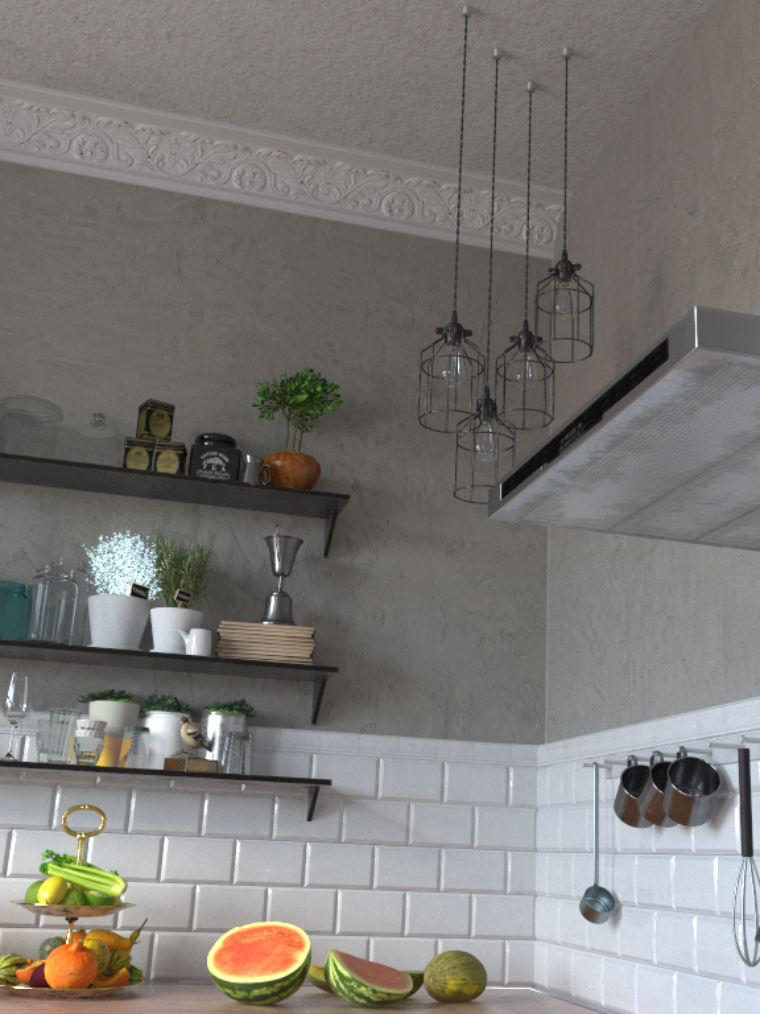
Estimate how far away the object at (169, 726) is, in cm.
314.6
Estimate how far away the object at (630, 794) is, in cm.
262.9
